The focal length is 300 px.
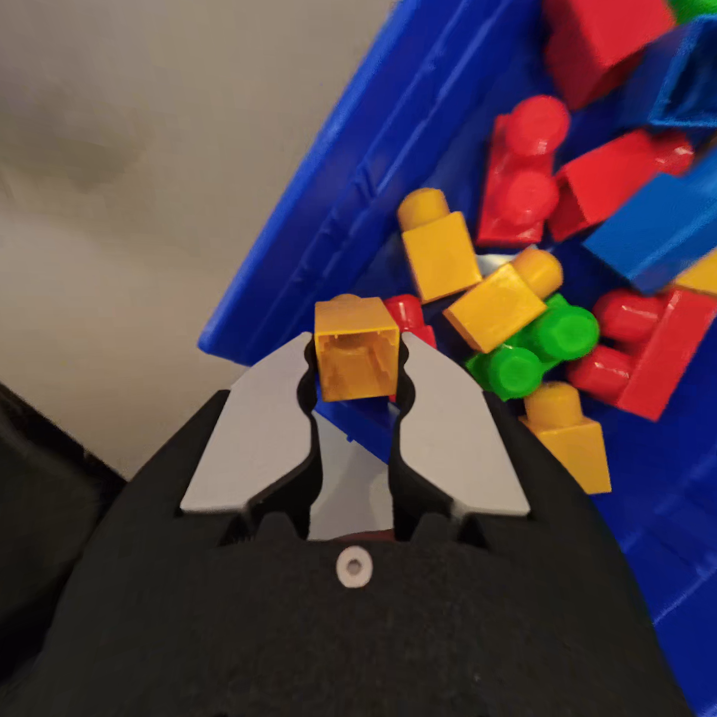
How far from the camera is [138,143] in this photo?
20.8 centimetres

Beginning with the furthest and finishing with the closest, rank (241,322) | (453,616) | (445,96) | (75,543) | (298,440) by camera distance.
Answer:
1. (75,543)
2. (445,96)
3. (241,322)
4. (298,440)
5. (453,616)

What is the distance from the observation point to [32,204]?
22.3 cm

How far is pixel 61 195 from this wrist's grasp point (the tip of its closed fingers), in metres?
0.253

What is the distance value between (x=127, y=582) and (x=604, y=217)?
21.3 cm

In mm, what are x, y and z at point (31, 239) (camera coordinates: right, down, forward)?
(-245, -89, 226)

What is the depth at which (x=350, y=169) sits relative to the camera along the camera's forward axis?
4.45 inches

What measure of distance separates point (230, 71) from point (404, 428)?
0.254 meters

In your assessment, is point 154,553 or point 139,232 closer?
point 154,553

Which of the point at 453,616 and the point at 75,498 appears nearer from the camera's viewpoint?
the point at 453,616

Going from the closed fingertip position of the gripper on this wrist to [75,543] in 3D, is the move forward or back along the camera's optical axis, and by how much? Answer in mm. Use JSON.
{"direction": "forward", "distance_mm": 134}

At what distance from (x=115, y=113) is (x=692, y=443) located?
0.396m

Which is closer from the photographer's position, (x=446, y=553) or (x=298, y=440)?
(x=446, y=553)

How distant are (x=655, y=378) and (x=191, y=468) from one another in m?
0.204

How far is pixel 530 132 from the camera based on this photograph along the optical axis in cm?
14.0

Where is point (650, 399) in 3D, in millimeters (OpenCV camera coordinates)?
(146, 21, 151)

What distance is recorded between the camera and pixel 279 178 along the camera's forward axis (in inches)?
7.83

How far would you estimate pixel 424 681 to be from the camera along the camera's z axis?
0.038m

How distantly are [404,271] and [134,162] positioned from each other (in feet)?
0.666

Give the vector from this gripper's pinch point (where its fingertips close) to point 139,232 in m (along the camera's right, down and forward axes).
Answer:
(-0.155, -0.080, 0.071)

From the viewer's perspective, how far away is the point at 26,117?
21.6 centimetres

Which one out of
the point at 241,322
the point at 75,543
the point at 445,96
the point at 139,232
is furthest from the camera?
the point at 75,543

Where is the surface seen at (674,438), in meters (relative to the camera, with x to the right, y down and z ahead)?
(0.161, 0.041, 0.153)

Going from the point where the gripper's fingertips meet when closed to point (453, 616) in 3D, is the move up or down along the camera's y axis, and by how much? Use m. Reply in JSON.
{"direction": "down", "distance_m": 0.047}

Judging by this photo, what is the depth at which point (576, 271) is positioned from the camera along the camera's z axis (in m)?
0.179

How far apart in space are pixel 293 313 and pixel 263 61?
17.7 centimetres

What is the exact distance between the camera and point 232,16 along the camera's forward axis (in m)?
0.192
